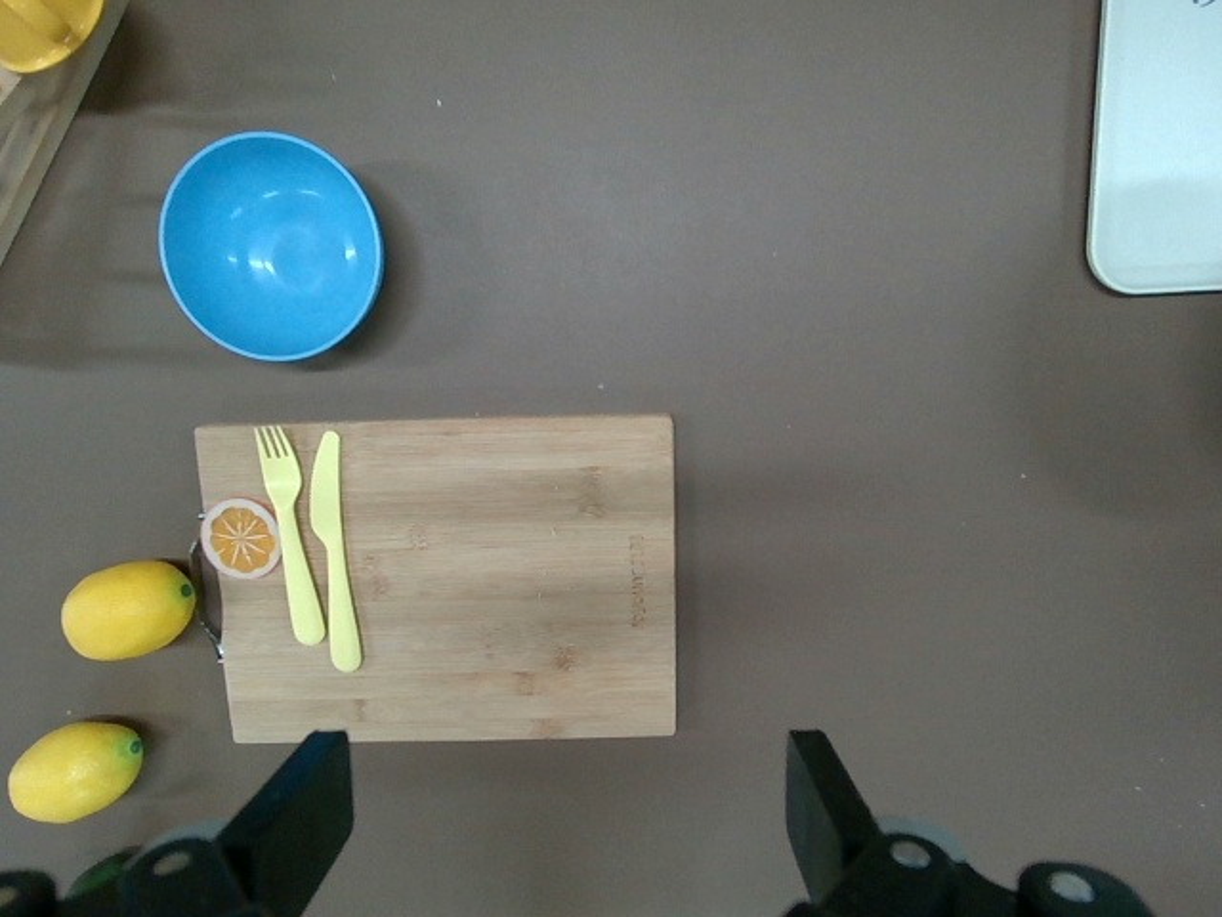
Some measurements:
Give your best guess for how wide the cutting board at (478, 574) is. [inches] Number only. 12.8
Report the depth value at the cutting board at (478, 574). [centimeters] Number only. 52.4
